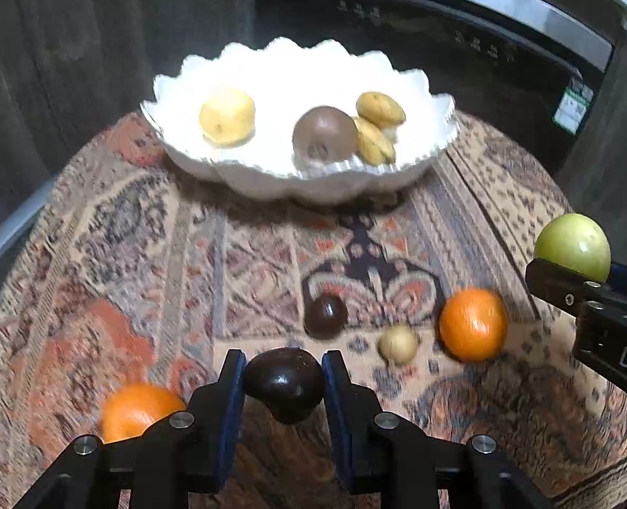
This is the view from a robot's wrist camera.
Input: Depth estimate for the spot at pixel [40, 152], please.
Output: 0.303m
Input: depth of the spot at pixel [325, 367]
Output: 0.107m
Input: Tell me how far into the scene the spot at pixel [73, 432] sits, measured from the camera.
Output: 0.129m
Input: Give me the direct distance from the spot at pixel [40, 152] to the spot at pixel [487, 156].
Output: 0.569m
Input: Can you tell how far the spot at pixel [108, 422] is from the camera?
Output: 0.112m
Input: How far away from the viewer does the spot at pixel [352, 295] sit?
Output: 0.213m
Input: Please report the distance between the lens and the spot at pixel [487, 156].
Output: 0.347m
